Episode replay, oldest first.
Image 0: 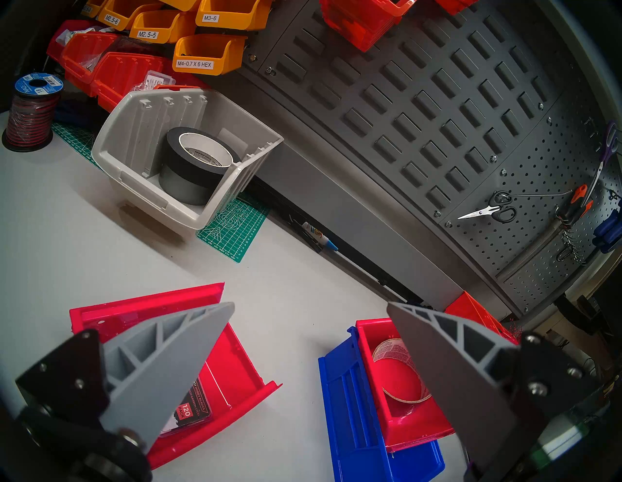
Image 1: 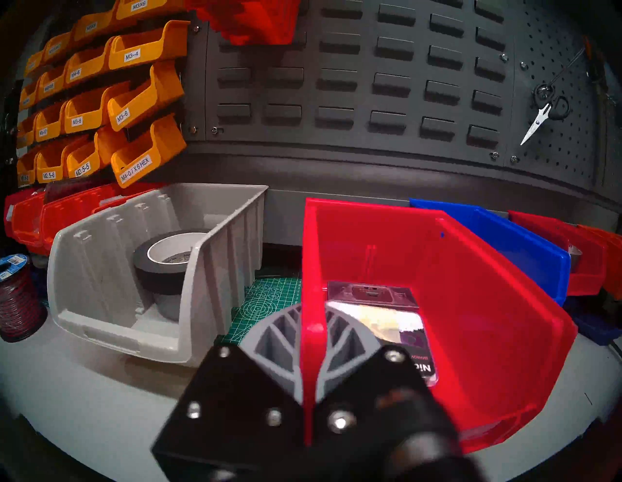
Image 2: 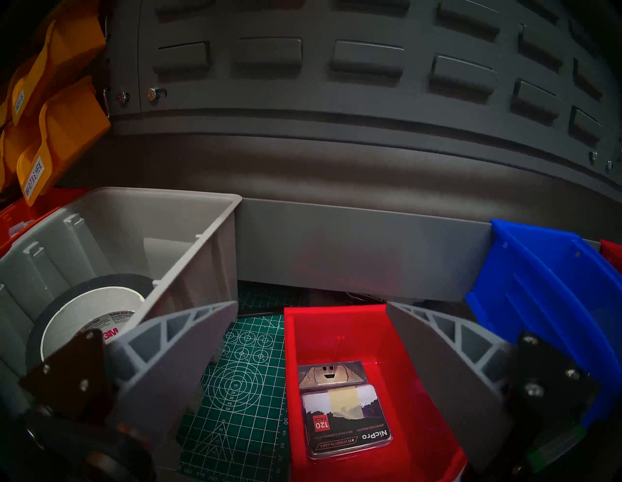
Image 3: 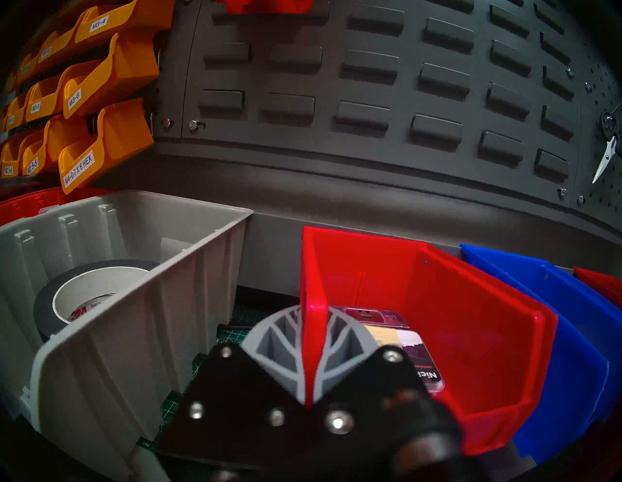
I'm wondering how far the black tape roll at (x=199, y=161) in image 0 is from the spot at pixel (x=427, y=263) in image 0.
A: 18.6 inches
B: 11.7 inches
A
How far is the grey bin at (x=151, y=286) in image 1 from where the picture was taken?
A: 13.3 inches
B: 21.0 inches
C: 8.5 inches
C
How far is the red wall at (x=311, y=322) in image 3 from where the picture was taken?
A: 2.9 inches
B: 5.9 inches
A
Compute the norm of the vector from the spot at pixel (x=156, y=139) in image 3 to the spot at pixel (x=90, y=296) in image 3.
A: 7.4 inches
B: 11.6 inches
A
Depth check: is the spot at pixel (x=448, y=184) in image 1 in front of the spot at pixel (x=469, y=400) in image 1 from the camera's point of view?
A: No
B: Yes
A
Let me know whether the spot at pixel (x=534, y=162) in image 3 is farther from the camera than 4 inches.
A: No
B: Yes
B
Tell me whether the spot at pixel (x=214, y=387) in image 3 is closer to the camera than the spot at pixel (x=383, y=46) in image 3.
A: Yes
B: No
A
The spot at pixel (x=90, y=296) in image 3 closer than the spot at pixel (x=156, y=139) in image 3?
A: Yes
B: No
A
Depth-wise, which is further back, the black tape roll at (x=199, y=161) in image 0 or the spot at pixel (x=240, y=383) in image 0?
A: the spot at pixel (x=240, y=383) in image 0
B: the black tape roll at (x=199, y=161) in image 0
B
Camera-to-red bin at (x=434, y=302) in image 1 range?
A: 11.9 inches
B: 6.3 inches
B
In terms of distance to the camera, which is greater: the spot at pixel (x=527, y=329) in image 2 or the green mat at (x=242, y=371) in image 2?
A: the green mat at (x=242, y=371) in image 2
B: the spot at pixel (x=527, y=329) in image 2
A
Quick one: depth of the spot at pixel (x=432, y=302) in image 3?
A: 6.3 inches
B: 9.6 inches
A
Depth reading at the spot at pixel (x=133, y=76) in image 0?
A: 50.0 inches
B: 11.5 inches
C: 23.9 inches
B
